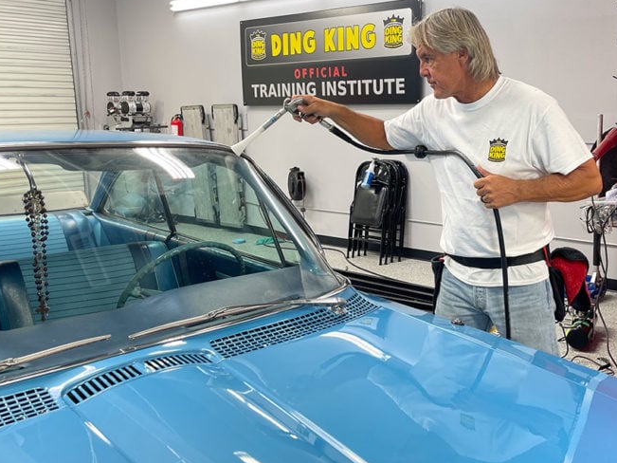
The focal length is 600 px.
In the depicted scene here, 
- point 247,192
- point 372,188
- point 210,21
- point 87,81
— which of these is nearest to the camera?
point 247,192

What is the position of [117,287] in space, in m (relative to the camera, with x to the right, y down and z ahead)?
(-0.56, 0.17, 1.77)

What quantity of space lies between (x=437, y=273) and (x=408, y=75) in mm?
4039

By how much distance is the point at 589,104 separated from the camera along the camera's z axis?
4.93 meters

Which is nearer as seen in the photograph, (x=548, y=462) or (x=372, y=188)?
(x=548, y=462)

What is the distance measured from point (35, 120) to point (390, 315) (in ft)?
28.2

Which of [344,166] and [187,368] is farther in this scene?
[344,166]

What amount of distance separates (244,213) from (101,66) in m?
8.32

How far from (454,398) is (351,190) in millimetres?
5549

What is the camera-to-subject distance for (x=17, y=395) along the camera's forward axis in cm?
137

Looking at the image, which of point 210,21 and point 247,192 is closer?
point 247,192

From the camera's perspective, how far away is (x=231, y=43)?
7763 millimetres

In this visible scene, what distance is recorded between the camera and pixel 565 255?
89.4 inches

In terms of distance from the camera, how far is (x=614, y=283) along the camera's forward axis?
5082 millimetres

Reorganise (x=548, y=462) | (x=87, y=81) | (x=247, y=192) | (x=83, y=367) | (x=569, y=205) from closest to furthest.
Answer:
(x=548, y=462) → (x=83, y=367) → (x=247, y=192) → (x=569, y=205) → (x=87, y=81)

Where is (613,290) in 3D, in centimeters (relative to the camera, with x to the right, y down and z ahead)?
(265, 51, 511)

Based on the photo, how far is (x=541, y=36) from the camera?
5123mm

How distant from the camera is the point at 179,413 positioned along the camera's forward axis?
50.9 inches

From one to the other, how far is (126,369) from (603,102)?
4.65 metres

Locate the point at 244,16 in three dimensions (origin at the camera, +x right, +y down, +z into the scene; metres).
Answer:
(-0.81, -2.70, 7.52)

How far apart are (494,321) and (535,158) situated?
0.61 metres

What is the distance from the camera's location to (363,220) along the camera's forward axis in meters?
6.31

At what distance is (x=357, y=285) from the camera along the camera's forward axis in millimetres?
3380
